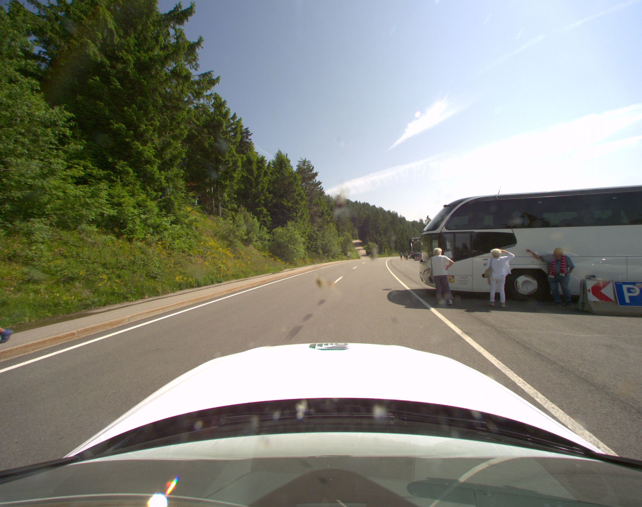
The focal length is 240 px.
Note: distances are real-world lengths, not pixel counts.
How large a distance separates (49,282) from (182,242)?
752 centimetres

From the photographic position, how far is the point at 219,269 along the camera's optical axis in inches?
535

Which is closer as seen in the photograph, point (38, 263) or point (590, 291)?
point (590, 291)

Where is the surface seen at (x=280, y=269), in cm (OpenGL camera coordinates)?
(-409, -160, -2182)

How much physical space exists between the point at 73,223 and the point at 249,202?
2322 cm

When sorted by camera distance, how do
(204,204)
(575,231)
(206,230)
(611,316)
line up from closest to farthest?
(611,316), (575,231), (206,230), (204,204)

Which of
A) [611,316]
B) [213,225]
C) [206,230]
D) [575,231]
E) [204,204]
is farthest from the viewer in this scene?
[204,204]

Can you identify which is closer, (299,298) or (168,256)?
(299,298)

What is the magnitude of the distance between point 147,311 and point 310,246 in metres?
37.1

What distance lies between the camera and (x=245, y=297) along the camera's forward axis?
8.79 meters

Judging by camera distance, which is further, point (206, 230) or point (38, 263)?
point (206, 230)

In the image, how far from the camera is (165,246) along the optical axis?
41.8 feet

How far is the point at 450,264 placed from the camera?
701 centimetres

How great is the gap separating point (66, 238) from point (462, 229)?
13784 mm

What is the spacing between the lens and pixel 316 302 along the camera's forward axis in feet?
24.3

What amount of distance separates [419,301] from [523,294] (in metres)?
3.21

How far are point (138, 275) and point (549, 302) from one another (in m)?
13.8

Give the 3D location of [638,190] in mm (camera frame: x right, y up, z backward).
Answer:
(8778, 1704, -6735)

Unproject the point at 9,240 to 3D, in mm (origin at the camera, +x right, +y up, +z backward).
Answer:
(-9482, 329, -7216)

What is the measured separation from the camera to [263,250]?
2593cm

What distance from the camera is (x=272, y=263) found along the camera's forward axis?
71.6 ft

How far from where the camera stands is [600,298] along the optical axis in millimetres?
5999

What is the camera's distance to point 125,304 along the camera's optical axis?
765cm
